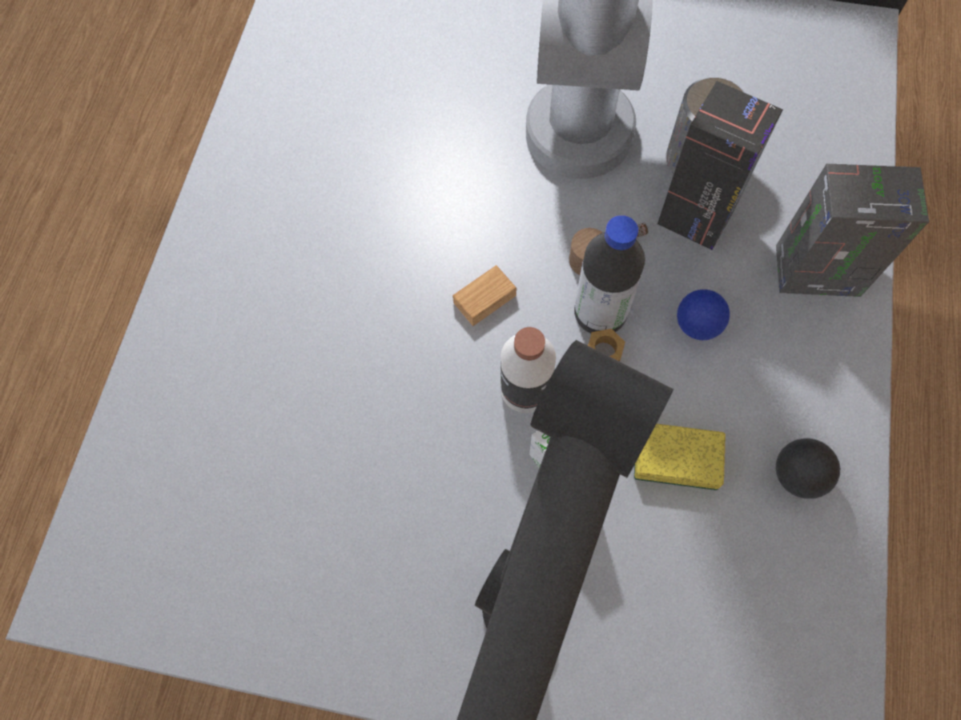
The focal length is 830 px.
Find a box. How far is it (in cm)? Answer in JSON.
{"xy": [850, 229], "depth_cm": 81.4}
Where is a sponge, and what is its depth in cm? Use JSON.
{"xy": [683, 458], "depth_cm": 85.4}
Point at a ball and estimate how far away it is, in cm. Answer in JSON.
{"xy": [808, 468], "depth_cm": 81.2}
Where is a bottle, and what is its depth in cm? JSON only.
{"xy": [525, 369], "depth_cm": 80.4}
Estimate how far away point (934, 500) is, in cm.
166.4
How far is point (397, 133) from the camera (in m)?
1.04
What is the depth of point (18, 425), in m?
1.77
